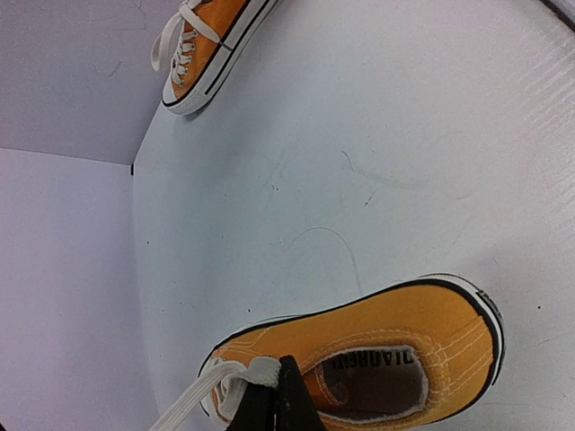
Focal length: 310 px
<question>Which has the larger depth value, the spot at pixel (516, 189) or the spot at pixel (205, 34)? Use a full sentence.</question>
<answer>Of the spot at pixel (516, 189) and the spot at pixel (205, 34), the one farther from the camera is the spot at pixel (205, 34).</answer>
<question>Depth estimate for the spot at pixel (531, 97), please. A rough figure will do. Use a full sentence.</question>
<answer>The image puts the spot at pixel (531, 97) at a depth of 0.10m.</answer>
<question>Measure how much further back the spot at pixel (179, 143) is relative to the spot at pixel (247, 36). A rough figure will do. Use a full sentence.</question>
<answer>The extra depth of the spot at pixel (179, 143) over the spot at pixel (247, 36) is 0.14m.</answer>
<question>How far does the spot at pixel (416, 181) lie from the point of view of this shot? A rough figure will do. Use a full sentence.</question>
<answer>In this image, the depth of the spot at pixel (416, 181) is roughly 0.15m.</answer>
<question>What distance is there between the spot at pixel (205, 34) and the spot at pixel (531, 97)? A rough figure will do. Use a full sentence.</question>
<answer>The estimated distance from the spot at pixel (531, 97) to the spot at pixel (205, 34) is 0.29m.</answer>
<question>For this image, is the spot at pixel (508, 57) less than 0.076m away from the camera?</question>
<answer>No</answer>
